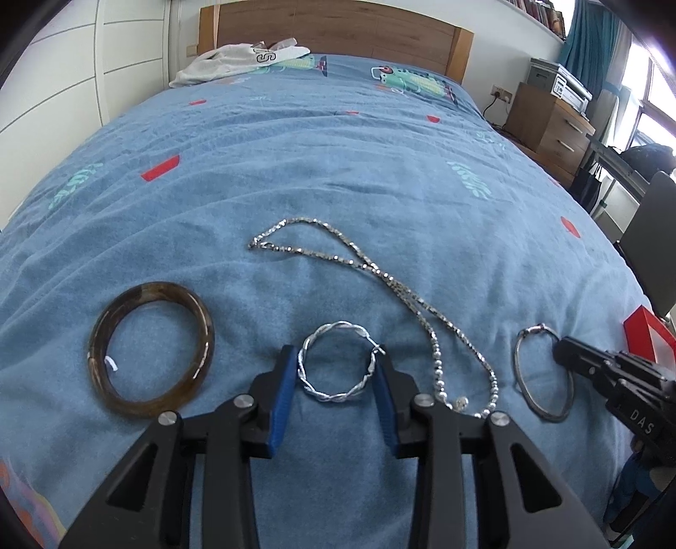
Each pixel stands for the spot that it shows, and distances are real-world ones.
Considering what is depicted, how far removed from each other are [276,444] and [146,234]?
0.150 metres

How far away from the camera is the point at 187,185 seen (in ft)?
0.578

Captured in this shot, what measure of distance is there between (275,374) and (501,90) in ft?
6.489

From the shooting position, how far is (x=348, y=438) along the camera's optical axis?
0.090m

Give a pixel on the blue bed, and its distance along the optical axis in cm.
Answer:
(338,178), 20.5 cm

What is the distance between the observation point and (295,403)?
97 mm

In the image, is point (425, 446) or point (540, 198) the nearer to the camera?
point (425, 446)

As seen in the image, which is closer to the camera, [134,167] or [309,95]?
[134,167]

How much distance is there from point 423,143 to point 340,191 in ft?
0.736

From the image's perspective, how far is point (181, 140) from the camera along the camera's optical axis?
244mm

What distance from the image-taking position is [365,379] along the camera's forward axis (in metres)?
0.106

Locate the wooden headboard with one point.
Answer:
(338,30)

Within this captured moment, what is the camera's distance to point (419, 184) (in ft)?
0.733

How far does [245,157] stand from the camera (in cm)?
21.5

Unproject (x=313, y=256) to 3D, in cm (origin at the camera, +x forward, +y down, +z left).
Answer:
(14.6, -1.6, 1.2)

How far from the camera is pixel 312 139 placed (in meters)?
0.260

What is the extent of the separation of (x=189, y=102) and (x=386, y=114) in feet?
1.470

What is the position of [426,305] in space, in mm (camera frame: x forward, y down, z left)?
(133, 11, -49)

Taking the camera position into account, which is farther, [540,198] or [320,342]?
[540,198]

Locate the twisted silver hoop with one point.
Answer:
(338, 367)
